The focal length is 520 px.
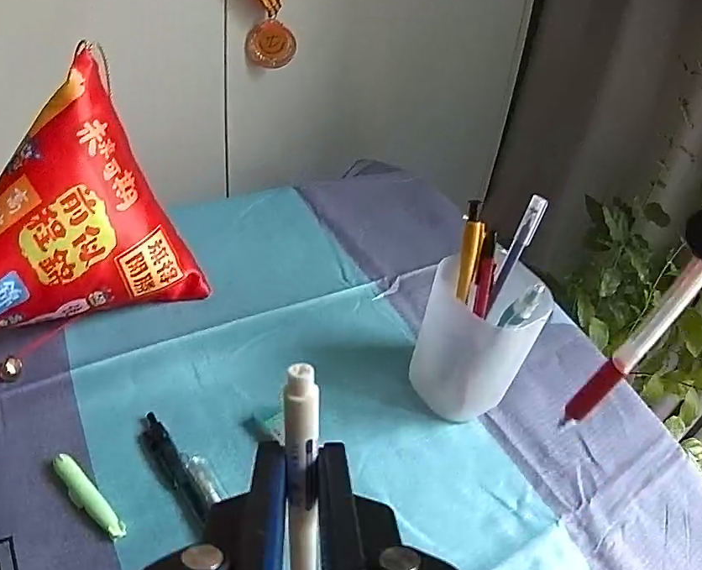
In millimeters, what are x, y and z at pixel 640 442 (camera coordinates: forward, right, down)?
(341, 227, 116)

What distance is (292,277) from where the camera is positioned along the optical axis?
432 mm

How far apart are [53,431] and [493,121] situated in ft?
2.902

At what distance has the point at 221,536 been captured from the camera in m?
0.084

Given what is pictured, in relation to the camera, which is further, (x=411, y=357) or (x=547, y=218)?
(x=547, y=218)

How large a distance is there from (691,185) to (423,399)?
0.603 m

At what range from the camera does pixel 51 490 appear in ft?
0.836

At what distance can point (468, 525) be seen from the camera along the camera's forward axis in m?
0.280

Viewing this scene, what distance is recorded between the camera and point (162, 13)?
1.745 feet

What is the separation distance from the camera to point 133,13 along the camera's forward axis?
1.681 ft

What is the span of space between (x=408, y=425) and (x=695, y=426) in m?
0.723

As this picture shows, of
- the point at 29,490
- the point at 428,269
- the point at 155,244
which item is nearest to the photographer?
the point at 29,490

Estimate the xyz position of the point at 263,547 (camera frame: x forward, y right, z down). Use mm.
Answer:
(79, -14, 45)

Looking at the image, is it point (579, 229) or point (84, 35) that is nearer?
point (84, 35)

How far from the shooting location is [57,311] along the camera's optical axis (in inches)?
12.63

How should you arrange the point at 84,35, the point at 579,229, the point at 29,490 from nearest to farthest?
the point at 29,490
the point at 84,35
the point at 579,229

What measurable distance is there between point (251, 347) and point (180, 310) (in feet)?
0.231

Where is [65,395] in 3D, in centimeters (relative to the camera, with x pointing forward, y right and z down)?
(30.8, -19.4, 7.3)

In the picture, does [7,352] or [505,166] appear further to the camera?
[505,166]

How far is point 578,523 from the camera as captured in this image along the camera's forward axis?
0.931 feet

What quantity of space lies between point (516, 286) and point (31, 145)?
33.9cm

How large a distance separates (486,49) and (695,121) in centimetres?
36.7

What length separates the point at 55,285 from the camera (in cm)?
30.2
